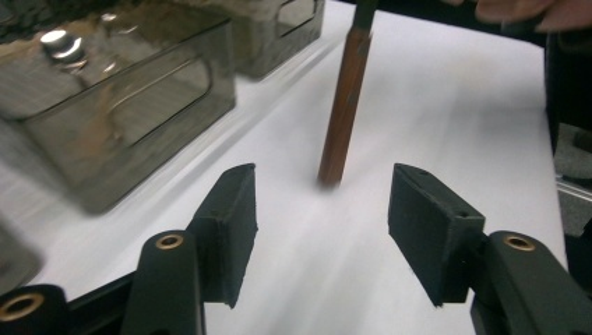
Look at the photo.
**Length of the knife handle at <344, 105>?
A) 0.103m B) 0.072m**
A

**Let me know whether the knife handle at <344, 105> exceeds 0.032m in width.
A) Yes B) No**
B

